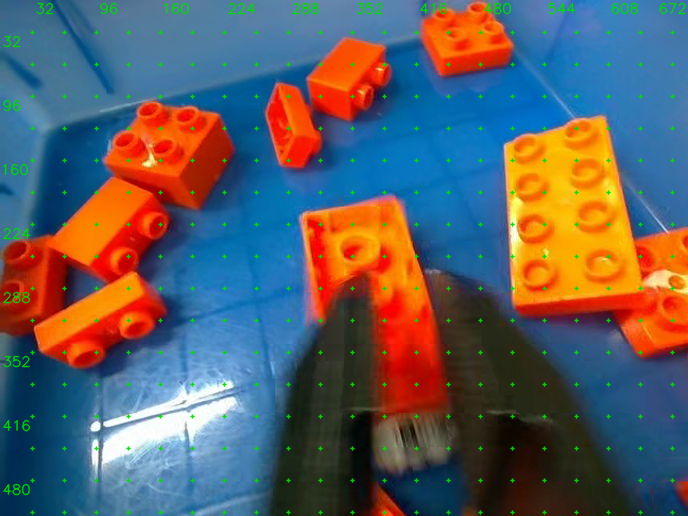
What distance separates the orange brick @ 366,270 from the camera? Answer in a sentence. The z-distance from the camera to the orange brick @ 366,270 is 11.2 cm.
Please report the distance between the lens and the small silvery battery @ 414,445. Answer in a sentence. The camera sees the small silvery battery @ 414,445 at a depth of 10.0 cm.
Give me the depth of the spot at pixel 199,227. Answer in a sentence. The distance from the camera to the spot at pixel 199,227 is 15.3 cm.
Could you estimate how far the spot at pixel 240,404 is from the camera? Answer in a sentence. The spot at pixel 240,404 sits 11.9 cm from the camera.
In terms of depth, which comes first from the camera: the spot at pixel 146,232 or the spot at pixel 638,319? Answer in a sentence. Of the spot at pixel 146,232 and the spot at pixel 638,319, the camera is closer to the spot at pixel 638,319.
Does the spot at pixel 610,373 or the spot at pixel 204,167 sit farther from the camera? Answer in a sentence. Ranking the spot at pixel 610,373 and the spot at pixel 204,167 by depth, the farther comes out as the spot at pixel 204,167.
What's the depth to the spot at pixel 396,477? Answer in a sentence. From the viewpoint of this photo, the spot at pixel 396,477 is 10.4 cm away.
